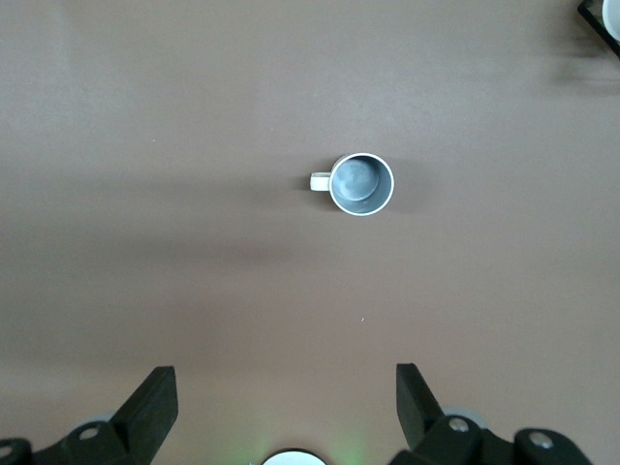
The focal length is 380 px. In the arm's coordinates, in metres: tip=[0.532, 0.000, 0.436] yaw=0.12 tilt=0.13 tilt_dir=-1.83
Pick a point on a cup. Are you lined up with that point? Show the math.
Cup: at (358, 183)
Going straight down, the gripper lands at: (315, 206)
Offset right in the image ≈ 0.067 m
Offset up in the image ≈ 0.037 m
Image right, in the arm's axes = (cos(yaw), sin(yaw)) = (cos(0.12), sin(0.12)) = (0.993, 0.120)
Image up, in the arm's axes = (-sin(yaw), cos(yaw)) = (-0.120, 0.993)
Move = offset right × image right + offset up × image up = 0.067 × (0.993, 0.120) + 0.037 × (-0.120, 0.993) = (0.062, 0.045) m
Target = tip + move = (0.532, 0.000) + (0.062, 0.045) = (0.594, 0.045) m
Length of the move = √(0.062² + 0.045²) = 0.077 m
Lined up (within 0.02 m)? 0.077 ≥ 0.02, so no
